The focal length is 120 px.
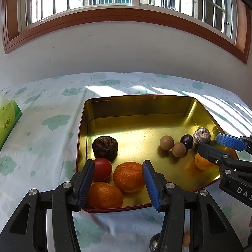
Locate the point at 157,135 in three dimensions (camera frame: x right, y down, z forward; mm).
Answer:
(59, 17, 214)

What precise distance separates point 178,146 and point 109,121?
134 mm

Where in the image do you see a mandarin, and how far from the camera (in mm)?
[128, 176], 125 mm

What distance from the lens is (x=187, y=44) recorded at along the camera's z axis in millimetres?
427

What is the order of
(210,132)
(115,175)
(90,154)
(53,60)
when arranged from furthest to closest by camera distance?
(53,60), (210,132), (90,154), (115,175)

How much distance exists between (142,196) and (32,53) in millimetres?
750

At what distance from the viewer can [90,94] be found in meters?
0.305

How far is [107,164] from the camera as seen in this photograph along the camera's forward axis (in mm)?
139

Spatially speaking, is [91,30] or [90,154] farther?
[91,30]

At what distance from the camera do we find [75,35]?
389 millimetres

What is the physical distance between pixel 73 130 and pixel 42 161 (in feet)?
0.271

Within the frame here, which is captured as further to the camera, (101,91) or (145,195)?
(101,91)

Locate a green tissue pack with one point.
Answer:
(0, 127)

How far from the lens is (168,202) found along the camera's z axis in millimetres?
62

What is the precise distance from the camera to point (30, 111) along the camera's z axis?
9.84 inches

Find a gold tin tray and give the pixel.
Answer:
[82, 126]

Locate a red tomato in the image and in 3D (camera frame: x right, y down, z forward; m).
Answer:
(102,168), at (-0.028, 0.051, 0.134)

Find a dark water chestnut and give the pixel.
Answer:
(105, 148)

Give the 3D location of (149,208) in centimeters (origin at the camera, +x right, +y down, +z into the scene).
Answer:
(3.2, 10.5, 12.6)

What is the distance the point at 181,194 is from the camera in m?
0.064

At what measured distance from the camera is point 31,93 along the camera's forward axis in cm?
32.1

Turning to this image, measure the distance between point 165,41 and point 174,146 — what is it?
0.505m
